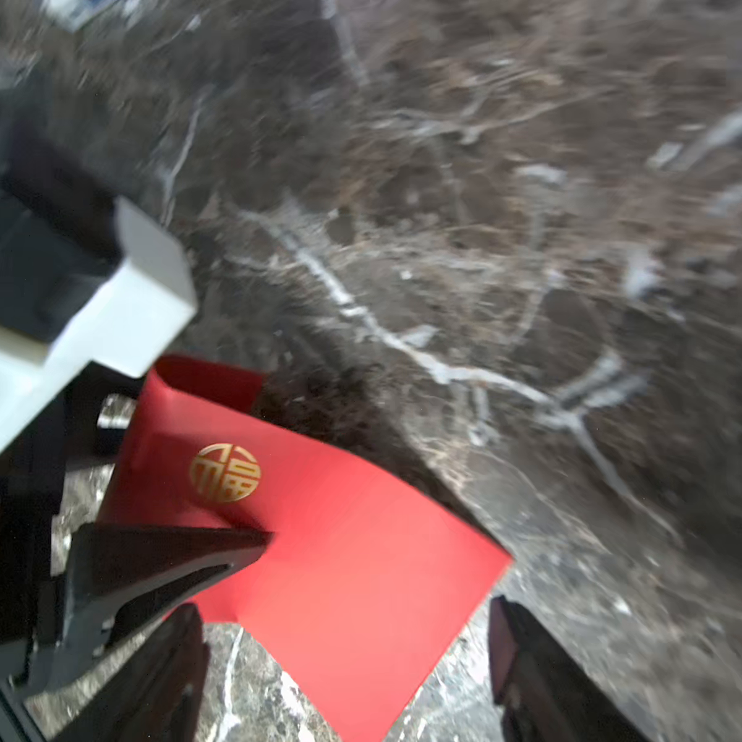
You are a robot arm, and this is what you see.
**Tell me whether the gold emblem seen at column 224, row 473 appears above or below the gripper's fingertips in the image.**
Above.

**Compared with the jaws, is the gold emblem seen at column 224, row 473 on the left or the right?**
Left.

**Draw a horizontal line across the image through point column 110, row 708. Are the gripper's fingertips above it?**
Yes.

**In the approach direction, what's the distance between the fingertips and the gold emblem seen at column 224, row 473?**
About 6.3 cm.

